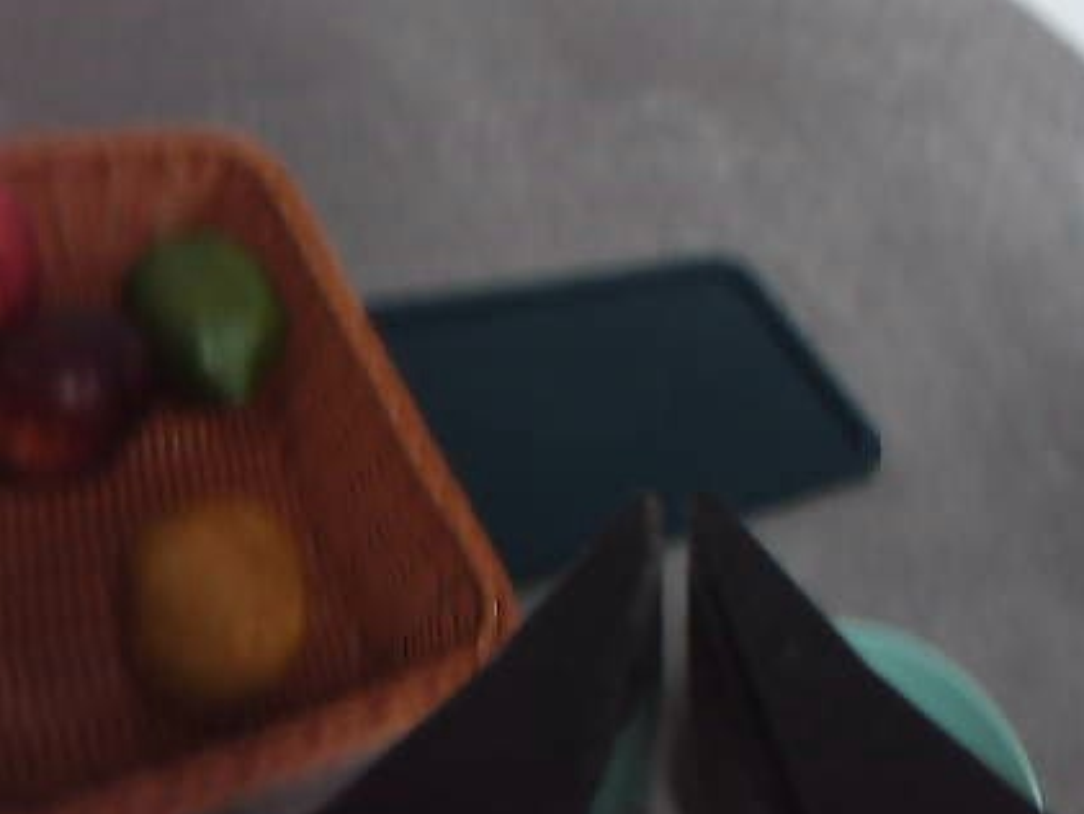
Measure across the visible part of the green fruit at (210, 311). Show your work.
True size ≈ 7.2 cm
Edge pixels: (168, 238), (256, 390)
Size in pixels = √((256 - 168)² + (390 - 238)²) = 176 px
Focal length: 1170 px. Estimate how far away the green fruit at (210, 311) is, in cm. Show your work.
Distance from the camera = focal length × true size / size in pixels = 1170 × 7.2 / 176 = 47.9 cm
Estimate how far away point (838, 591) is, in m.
0.544
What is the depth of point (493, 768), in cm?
7.5
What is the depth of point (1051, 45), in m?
1.172
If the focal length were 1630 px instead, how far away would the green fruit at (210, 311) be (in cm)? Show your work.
Distance from the camera = focal length × true size / size in pixels = 1630 × 7.2 / 176 = 66.7 cm
